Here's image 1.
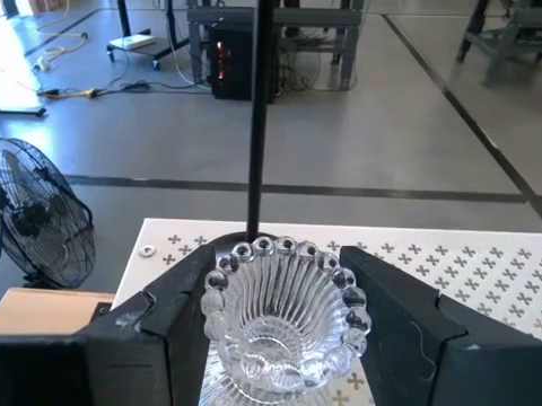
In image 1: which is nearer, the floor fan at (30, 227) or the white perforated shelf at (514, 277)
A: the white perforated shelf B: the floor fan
A: the white perforated shelf
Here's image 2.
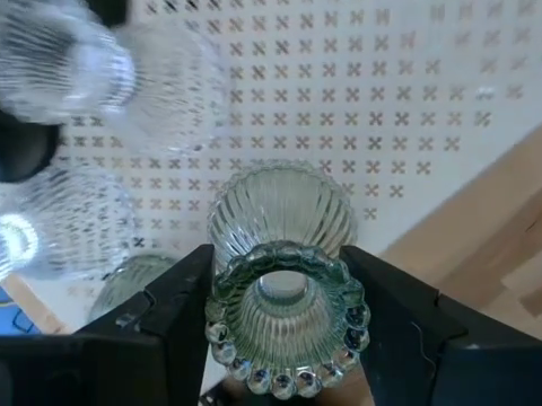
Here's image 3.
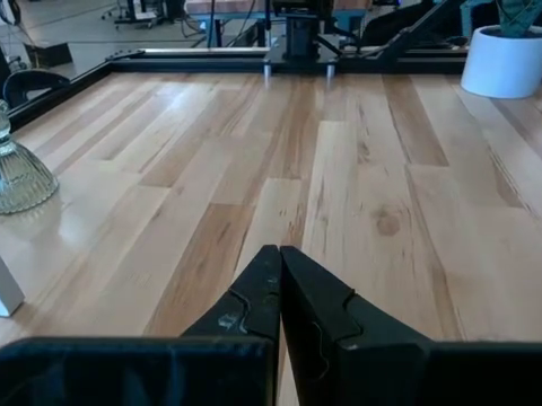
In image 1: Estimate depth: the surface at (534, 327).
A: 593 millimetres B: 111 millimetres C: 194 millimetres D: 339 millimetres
C: 194 millimetres
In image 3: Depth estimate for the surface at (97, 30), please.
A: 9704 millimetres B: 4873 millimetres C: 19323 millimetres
B: 4873 millimetres
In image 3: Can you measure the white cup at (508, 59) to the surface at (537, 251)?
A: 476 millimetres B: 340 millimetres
B: 340 millimetres
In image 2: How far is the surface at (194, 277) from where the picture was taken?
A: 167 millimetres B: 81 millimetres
B: 81 millimetres
